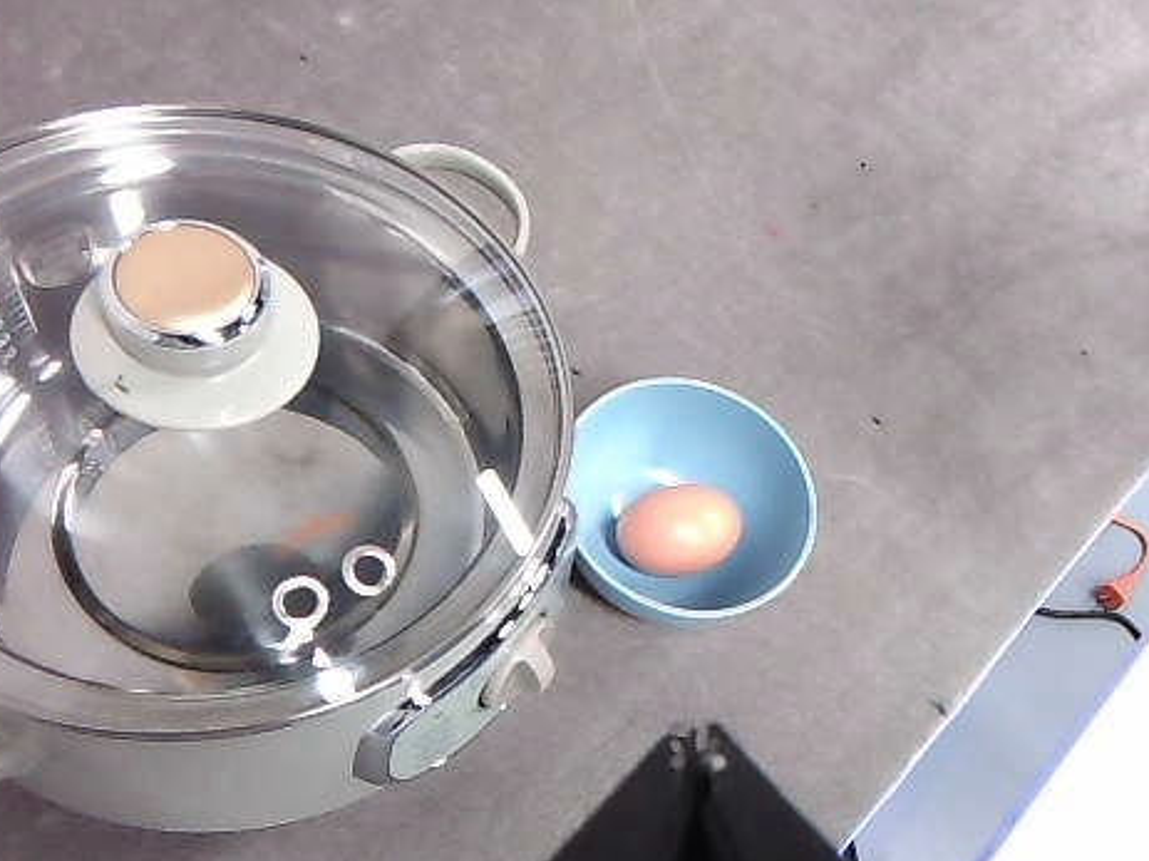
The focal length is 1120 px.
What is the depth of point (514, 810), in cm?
47.6
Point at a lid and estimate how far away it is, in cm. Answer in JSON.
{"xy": [227, 410], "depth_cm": 34.5}
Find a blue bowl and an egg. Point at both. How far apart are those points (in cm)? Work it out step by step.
Blue bowl: at (658, 432), depth: about 52.2 cm
Egg: at (686, 527), depth: about 49.9 cm
Gap across the image: about 4.6 cm
Depth gap = 52.2 - 49.9 = 2.3 cm
Total distance = sqrt(gap across the image^2 + depth gap^2) = sqrt(4.6^2 + 2.3^2) = 5.1 cm
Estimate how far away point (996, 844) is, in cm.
55.1
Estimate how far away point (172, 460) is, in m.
0.450
